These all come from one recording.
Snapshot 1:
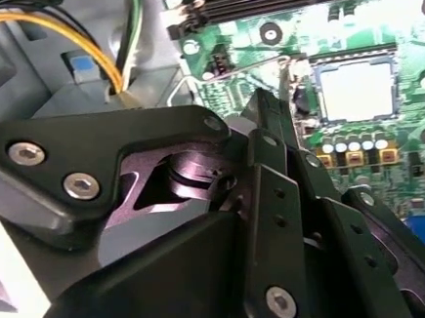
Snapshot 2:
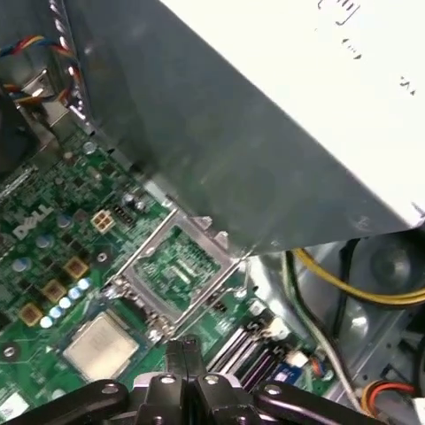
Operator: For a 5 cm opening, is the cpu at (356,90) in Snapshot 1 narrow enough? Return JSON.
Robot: {"result": true}
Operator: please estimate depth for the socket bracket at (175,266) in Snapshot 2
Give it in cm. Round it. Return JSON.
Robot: {"result_cm": 22}
